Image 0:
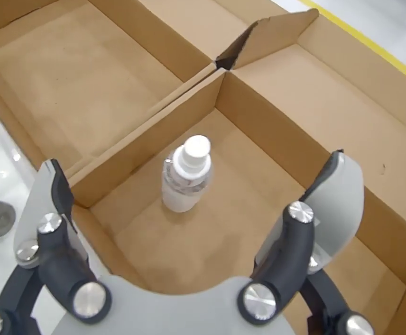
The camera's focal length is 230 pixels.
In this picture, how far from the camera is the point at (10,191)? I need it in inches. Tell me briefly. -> I'd say 9.3 inches.
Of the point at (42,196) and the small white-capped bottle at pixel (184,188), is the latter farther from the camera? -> Yes
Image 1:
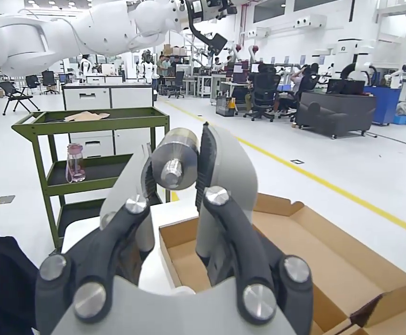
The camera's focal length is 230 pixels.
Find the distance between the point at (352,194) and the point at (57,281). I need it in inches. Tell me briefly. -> I'd say 90.1 inches.
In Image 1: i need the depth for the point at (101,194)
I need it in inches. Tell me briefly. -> Roughly 73.2 inches from the viewpoint.
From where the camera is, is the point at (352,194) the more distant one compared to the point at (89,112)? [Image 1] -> Yes
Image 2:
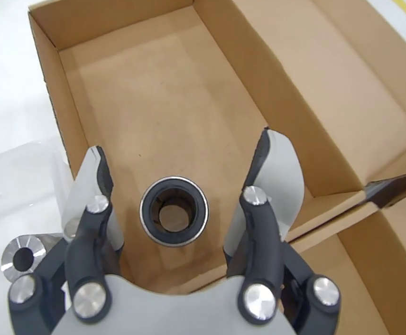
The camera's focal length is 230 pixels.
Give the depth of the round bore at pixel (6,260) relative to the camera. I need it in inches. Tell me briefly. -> Maybe 6.9 inches.
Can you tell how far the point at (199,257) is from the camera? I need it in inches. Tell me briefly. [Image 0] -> 9.6 inches, roughly.
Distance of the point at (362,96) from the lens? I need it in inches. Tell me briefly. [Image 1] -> About 126.1 inches.
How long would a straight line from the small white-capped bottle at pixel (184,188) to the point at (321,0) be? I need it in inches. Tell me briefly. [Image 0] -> My estimate is 75.0 inches.
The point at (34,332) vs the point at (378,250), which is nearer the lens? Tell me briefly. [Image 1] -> Going with the point at (34,332).
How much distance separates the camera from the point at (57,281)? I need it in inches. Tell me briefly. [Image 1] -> I'd say 2.6 inches.
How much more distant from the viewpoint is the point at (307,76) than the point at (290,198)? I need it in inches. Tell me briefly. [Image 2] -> Looks like 4.9 inches.
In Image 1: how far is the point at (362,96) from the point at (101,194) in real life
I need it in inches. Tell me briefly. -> 141.9 inches or so.
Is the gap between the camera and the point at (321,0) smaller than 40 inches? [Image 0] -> No
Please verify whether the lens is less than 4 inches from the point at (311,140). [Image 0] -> No
